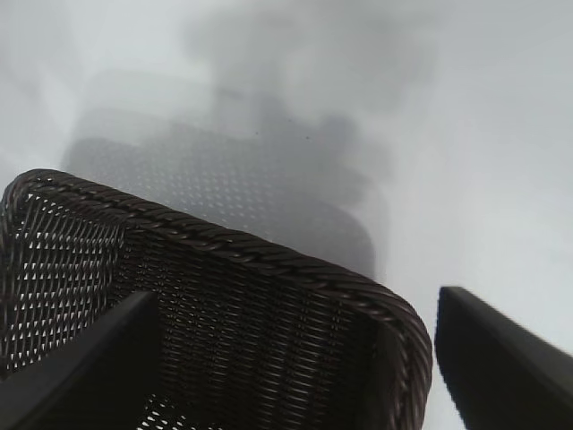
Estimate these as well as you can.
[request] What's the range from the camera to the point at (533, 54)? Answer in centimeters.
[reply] Roughly 32.2cm
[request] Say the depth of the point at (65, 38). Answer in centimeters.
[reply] Roughly 44.2cm
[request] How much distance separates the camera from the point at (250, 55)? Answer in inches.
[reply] Roughly 15.1in
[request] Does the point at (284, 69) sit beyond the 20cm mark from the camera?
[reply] Yes
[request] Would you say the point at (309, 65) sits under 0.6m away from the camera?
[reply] Yes
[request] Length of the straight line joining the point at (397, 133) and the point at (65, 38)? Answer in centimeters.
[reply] Roughly 32.8cm
